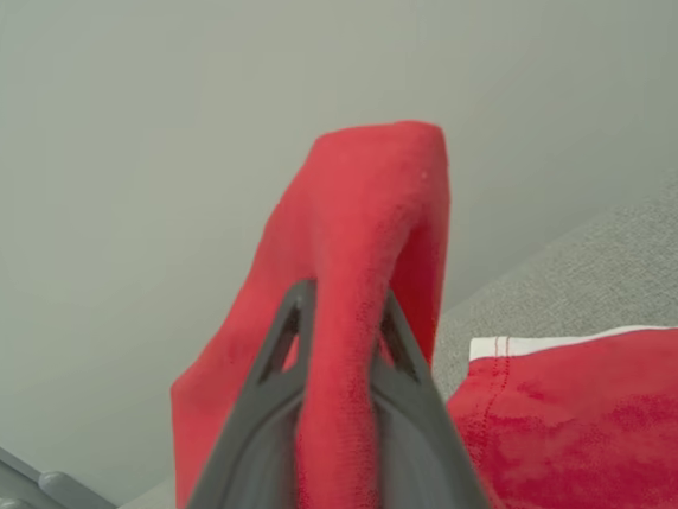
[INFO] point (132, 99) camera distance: 486 millimetres.
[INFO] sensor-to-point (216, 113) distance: 501 millimetres.
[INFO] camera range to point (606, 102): 541 millimetres.
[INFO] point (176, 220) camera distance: 550 millimetres.
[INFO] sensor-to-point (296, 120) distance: 513 millimetres.
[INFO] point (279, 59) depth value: 484 millimetres.
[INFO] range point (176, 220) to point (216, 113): 113 millimetres.
